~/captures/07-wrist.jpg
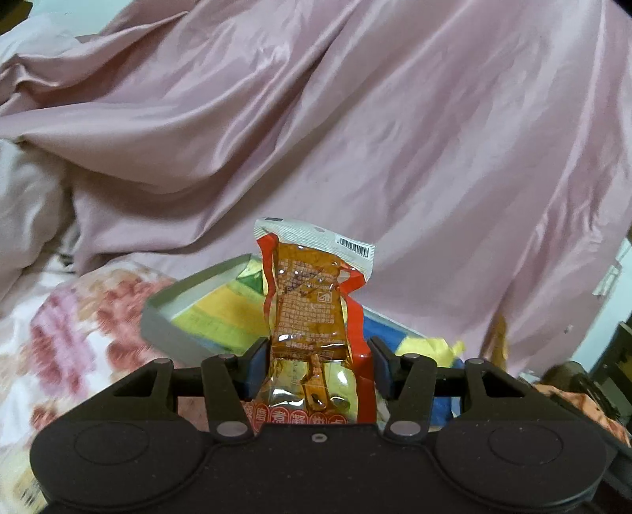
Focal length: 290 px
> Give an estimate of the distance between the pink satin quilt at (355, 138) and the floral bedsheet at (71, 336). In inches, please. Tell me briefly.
18.7 in or so.
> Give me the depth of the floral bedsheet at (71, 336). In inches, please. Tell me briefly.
The depth is 7.8 in.
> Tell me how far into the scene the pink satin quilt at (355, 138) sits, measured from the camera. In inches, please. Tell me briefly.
Somewhere near 17.6 in.
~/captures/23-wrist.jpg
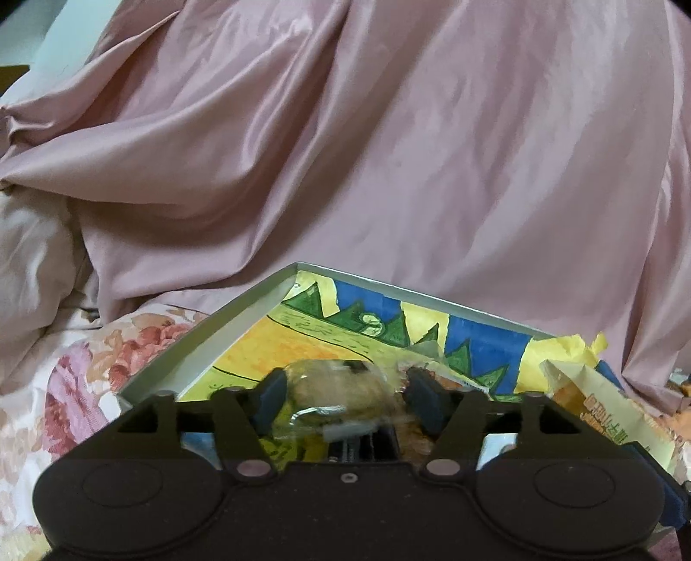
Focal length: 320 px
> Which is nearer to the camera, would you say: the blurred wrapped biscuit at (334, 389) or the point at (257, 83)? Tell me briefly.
the blurred wrapped biscuit at (334, 389)
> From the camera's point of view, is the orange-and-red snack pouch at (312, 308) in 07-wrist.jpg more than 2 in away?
yes
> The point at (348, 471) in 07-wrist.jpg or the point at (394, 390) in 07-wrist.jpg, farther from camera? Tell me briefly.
The point at (394, 390) in 07-wrist.jpg.
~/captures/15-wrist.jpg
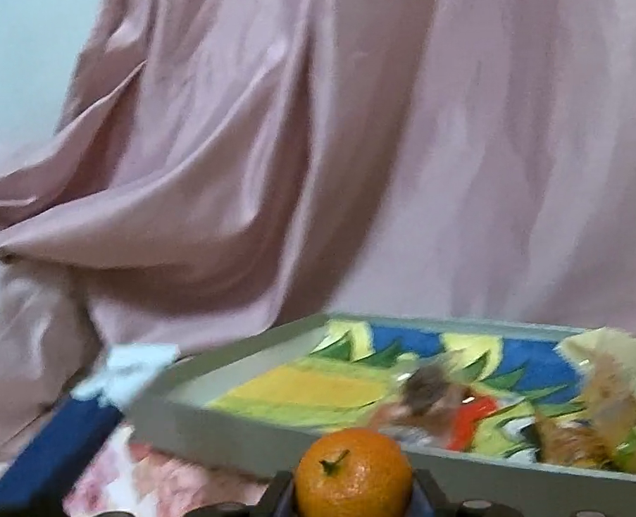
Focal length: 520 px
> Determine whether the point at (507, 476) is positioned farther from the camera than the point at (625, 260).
no
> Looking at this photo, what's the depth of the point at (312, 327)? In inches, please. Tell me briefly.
Close to 19.1 in.
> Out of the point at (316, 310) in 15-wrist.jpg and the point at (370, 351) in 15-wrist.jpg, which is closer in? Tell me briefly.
The point at (370, 351) in 15-wrist.jpg, by the look of it.
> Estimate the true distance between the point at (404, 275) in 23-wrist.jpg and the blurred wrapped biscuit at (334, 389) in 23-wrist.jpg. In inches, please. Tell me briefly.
approx 11.6 in
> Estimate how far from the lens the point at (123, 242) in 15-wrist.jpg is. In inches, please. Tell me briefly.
17.6 in or so.
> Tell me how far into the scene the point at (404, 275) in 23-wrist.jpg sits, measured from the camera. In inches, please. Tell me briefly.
The depth is 16.0 in.
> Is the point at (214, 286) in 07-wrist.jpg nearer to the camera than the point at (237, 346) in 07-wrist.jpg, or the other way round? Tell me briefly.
The point at (237, 346) in 07-wrist.jpg, by the look of it.
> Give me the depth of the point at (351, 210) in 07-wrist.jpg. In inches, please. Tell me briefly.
Looks like 18.4 in.
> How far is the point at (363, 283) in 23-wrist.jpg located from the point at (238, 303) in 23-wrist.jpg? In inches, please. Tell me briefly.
About 5.5 in, straight-line.
